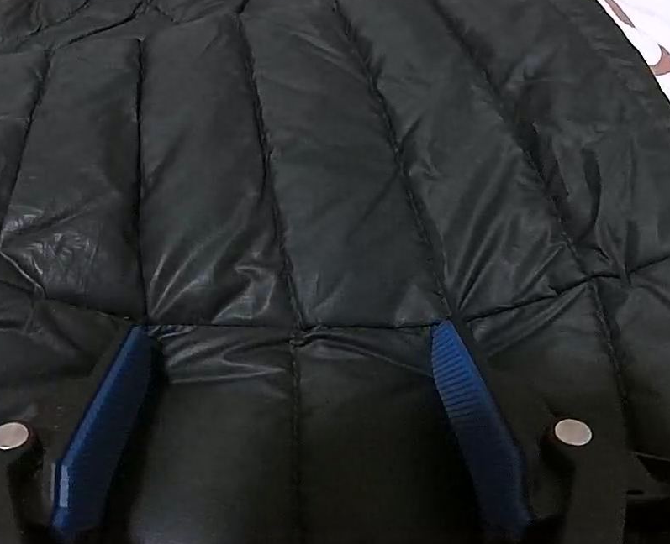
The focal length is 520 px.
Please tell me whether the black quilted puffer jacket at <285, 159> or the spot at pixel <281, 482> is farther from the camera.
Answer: The black quilted puffer jacket at <285, 159>.
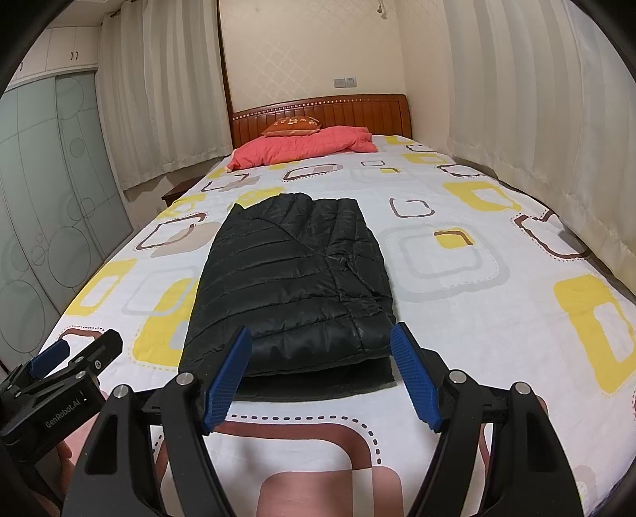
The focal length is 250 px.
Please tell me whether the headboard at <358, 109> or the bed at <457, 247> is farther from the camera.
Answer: The headboard.
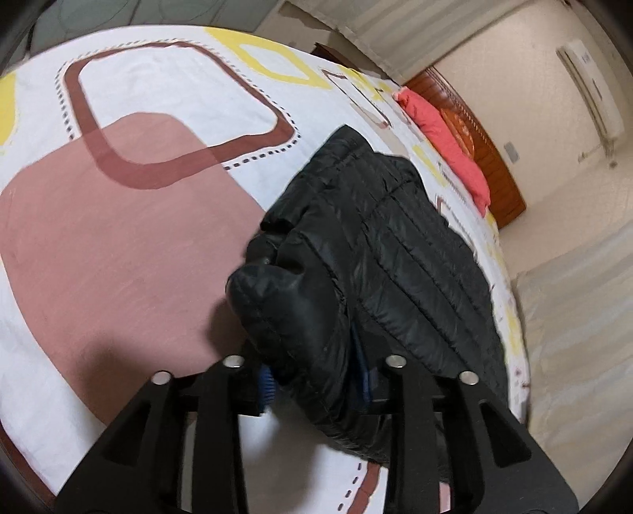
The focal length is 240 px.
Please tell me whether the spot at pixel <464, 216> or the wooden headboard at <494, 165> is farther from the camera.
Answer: The wooden headboard at <494, 165>.
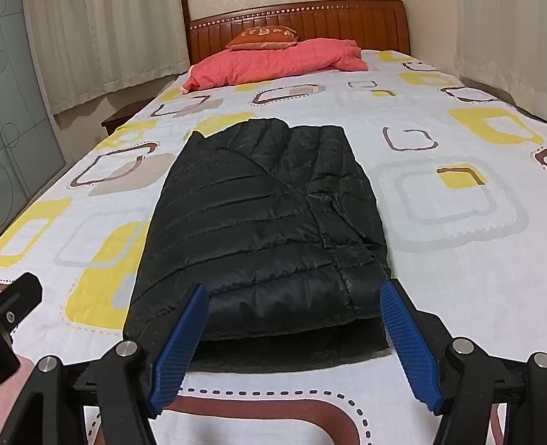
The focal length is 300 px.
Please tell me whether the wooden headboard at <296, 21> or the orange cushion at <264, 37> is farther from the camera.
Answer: The wooden headboard.
